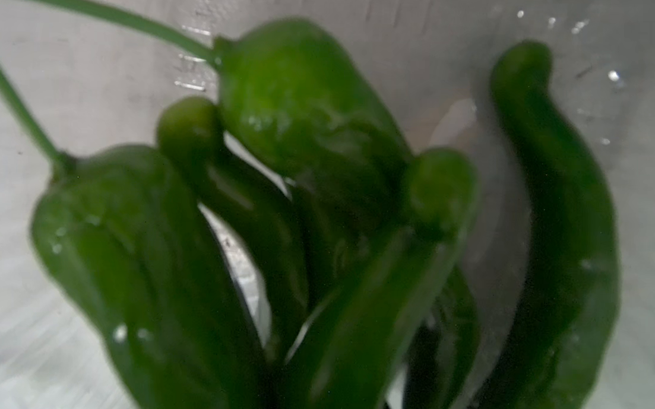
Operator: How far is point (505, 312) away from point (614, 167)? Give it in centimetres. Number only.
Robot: 3.9
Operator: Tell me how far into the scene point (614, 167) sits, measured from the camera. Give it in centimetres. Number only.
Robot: 9.1
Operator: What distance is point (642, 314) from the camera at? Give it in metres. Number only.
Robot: 0.103
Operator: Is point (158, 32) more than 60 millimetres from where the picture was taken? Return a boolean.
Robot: true
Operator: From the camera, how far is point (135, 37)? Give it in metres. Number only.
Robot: 0.087
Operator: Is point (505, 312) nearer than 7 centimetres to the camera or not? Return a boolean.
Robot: false
